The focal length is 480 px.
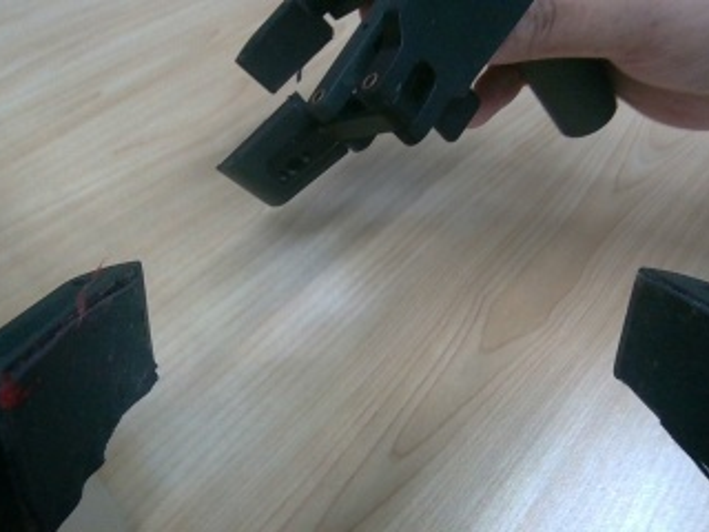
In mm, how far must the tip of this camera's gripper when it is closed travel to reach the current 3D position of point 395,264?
119

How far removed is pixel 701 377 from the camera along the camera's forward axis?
7.5 centimetres

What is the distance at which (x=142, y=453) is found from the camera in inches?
7.06

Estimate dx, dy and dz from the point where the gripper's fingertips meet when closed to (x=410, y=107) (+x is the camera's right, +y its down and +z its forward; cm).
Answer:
(0.8, -4.7, 0.7)

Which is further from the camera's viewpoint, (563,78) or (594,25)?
(563,78)

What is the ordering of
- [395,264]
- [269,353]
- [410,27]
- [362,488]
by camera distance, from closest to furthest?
[410,27]
[362,488]
[269,353]
[395,264]

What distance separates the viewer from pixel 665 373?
0.268 feet

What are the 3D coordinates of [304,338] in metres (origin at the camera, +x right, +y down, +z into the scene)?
(-0.022, 0.031, 0.208)

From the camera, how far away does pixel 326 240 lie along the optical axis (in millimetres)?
239

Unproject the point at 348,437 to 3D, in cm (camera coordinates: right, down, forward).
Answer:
(-0.2, 6.6, 18.5)

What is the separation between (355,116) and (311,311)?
107 millimetres

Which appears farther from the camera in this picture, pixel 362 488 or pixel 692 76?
pixel 362 488

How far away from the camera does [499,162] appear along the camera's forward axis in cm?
27.3

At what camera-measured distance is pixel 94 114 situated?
29.3 centimetres

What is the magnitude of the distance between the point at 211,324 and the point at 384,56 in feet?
0.453

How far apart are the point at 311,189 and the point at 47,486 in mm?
211

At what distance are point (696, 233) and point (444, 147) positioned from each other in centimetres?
13.5

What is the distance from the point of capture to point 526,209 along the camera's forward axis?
0.829 feet

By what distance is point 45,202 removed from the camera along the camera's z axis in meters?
0.251

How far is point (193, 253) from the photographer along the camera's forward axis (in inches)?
9.18

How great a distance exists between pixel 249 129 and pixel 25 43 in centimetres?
20.0

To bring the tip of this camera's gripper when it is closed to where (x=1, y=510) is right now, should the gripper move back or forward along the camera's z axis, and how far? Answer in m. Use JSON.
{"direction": "back", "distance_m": 0.057}

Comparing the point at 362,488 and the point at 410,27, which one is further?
the point at 362,488

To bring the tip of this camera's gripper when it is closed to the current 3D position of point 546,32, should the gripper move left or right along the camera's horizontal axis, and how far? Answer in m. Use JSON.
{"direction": "right", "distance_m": 0.048}

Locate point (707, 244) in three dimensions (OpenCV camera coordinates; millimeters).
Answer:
(174, -10, 241)

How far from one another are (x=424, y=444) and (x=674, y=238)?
16.7 cm

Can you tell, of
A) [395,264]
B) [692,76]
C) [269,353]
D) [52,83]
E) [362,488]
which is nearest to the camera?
[692,76]
